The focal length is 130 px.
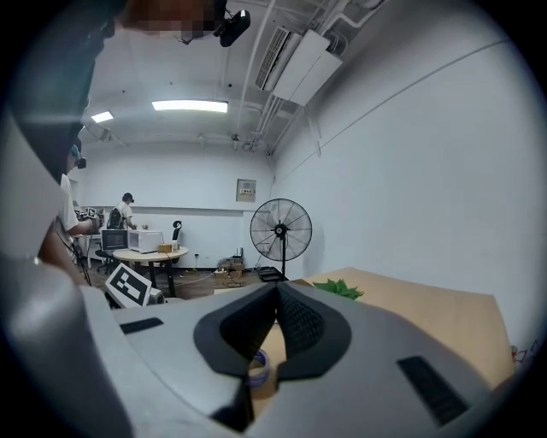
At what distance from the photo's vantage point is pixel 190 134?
220.7cm

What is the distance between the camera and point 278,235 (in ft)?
5.18

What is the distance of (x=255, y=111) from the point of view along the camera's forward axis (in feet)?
6.54

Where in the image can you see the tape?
(262, 360)

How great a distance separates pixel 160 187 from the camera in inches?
89.16

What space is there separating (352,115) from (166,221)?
367.3 centimetres

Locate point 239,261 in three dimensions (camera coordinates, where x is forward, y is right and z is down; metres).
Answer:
(2.674, -0.792, 0.915)

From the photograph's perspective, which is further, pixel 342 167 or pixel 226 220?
pixel 226 220

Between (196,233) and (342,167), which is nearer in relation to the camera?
(342,167)

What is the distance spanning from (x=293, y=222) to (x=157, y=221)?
2.93 meters

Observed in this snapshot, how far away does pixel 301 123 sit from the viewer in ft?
6.40

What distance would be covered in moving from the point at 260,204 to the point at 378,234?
258.5 centimetres

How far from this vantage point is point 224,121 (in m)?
2.16

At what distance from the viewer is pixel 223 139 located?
245.6 centimetres

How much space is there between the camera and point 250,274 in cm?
270.0

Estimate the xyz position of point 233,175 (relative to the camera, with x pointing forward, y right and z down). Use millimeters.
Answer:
(2886, -1004, -1030)

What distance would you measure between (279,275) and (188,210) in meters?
2.44

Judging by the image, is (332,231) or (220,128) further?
(220,128)
